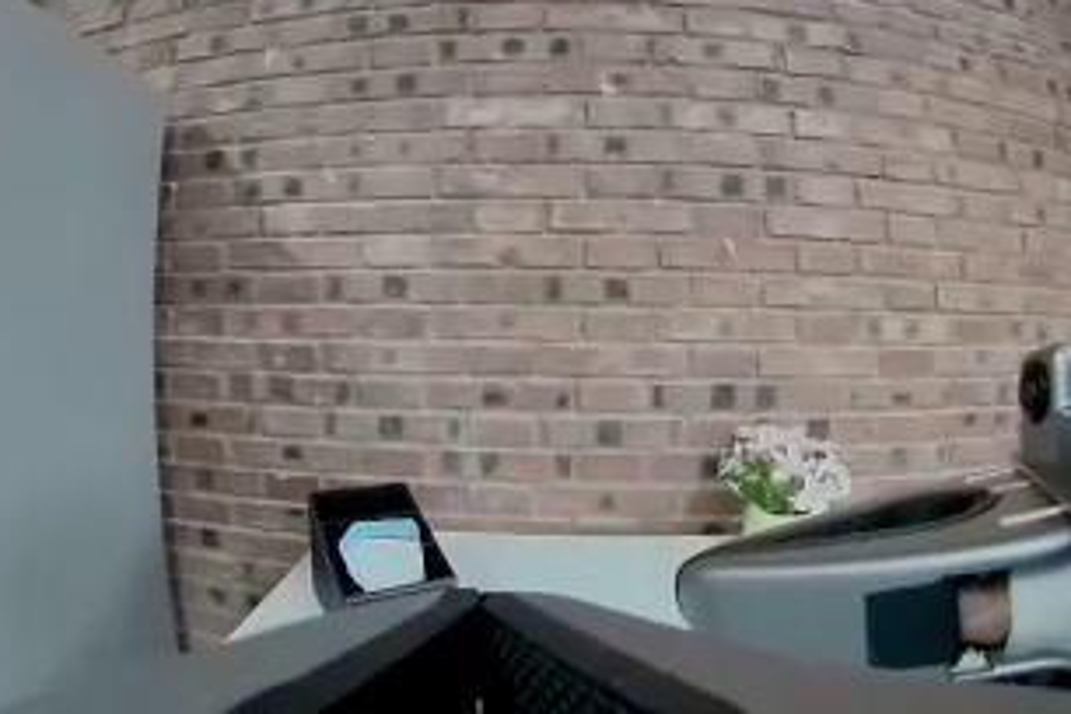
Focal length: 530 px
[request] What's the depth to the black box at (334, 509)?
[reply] 63.0 cm
